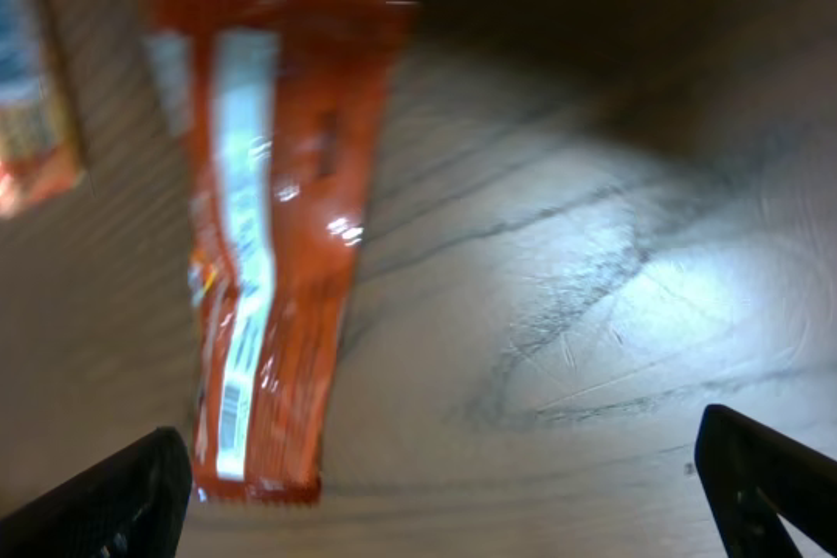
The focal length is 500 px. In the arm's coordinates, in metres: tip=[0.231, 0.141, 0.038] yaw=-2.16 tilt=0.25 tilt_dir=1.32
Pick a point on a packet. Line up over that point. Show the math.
Packet: pixel (289, 56)
Where the gripper would land: (476, 314)
Gap right in the image ~ -0.046 m
Gap up in the image ~ 0.065 m
Image right, in the arm's axes = (cos(yaw), sin(yaw)) = (cos(-2.16), sin(-2.16)) = (-0.556, -0.831)
Image up, in the arm's axes = (-sin(yaw), cos(yaw)) = (0.831, -0.556)
Move = gap right * image right + gap up * image up = -0.046 * (-0.556, -0.831) + 0.065 * (0.831, -0.556) = (0.080, 0.002) m
Target = tip + move = (0.231, 0.141) + (0.080, 0.002) = (0.311, 0.143) m
Distance to move = sqrt(0.080**2 + 0.002**2) = 0.080 m
Lined up before moving (within 0.02 m)? 0.080 >= 0.02, so no
